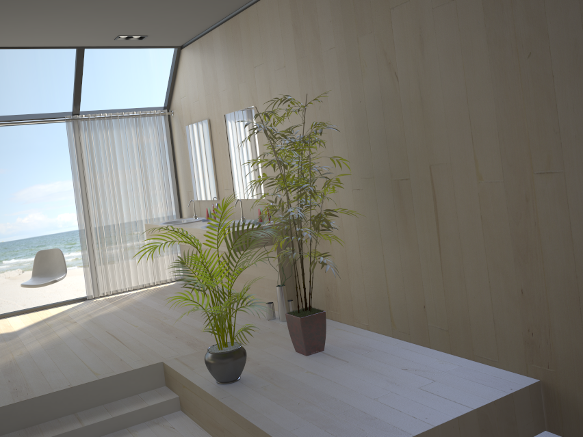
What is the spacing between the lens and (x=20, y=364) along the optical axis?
4716 mm

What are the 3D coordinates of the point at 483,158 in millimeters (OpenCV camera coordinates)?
(1057, -332, 3322)

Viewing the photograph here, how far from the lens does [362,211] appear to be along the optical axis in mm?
4345

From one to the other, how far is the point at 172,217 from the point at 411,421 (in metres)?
4.93

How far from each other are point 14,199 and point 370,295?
45.8ft

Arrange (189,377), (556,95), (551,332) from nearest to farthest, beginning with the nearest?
(556,95) → (551,332) → (189,377)

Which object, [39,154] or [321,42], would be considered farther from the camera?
[39,154]

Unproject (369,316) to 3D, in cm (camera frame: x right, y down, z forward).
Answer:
(57, 70, 447)

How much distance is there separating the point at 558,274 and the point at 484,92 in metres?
1.02

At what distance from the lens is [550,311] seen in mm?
3123

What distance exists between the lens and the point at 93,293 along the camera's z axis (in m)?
6.96

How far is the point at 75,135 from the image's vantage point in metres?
6.79

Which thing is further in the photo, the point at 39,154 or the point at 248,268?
the point at 39,154

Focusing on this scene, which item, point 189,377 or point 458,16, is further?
point 189,377

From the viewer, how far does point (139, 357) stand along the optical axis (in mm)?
4532

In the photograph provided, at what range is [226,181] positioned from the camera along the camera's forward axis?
6.27 metres

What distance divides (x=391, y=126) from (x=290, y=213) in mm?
895

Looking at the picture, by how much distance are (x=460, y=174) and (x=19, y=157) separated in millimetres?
14928

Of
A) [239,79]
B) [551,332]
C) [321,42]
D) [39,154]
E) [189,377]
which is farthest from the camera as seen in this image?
[39,154]

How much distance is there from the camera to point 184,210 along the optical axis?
744 centimetres

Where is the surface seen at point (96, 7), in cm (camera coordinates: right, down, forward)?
(-163, -175, 490)

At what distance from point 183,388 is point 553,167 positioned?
8.61 feet

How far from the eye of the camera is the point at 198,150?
6.72 m
